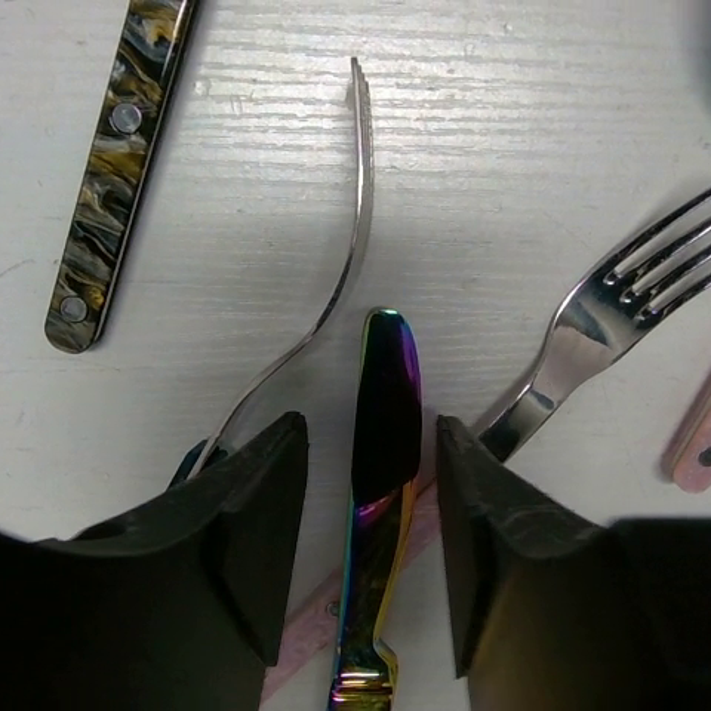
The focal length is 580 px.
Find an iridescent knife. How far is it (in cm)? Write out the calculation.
Pixel: (388, 430)
Edge pixels: (349, 509), (411, 515)
Apparent span = √((411 - 349)² + (515 - 509)²) = 62 px
Physical span ≈ 1.6 cm
Depth = focal length × physical span / apparent span = 580 × 1.6 / 62 = 15.0 cm
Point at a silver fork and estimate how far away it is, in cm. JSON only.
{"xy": [634, 288], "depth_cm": 15.4}
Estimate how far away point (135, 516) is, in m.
0.082
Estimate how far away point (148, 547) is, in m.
0.064
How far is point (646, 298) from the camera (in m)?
0.155
